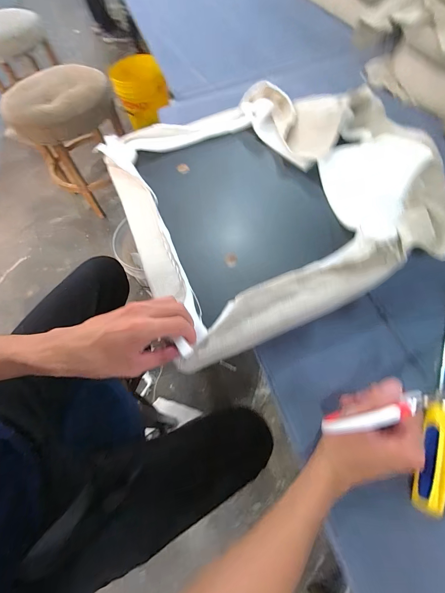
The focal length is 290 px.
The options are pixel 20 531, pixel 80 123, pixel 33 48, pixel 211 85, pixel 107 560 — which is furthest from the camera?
pixel 33 48

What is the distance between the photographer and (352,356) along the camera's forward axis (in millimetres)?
411

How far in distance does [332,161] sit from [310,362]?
31.1 cm

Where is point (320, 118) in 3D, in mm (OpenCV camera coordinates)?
(162, -295, 451)

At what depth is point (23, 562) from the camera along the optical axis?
0.360 m

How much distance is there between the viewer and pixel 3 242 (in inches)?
60.08

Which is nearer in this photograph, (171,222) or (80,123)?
(171,222)

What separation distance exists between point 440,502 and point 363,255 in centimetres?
27.3

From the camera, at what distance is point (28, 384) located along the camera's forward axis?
0.506m

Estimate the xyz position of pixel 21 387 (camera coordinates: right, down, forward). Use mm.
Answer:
(-340, 151, 499)

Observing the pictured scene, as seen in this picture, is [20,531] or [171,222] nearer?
[20,531]

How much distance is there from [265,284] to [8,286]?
146.6 cm

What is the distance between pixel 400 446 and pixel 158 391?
3.207 ft

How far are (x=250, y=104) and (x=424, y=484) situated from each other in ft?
1.987

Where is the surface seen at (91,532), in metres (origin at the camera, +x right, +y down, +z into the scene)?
(-0.171, 0.304, 0.404)

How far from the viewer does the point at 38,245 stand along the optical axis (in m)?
1.501

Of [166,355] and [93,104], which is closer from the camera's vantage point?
[166,355]

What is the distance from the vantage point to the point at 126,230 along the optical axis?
1.091 m

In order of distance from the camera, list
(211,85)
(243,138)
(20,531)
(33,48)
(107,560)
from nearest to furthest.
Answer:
1. (20,531)
2. (107,560)
3. (243,138)
4. (211,85)
5. (33,48)

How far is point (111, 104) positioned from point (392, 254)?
4.222 feet

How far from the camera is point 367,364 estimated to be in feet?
1.324

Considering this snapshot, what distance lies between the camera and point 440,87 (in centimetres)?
56.3

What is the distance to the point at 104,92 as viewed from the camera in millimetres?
1130
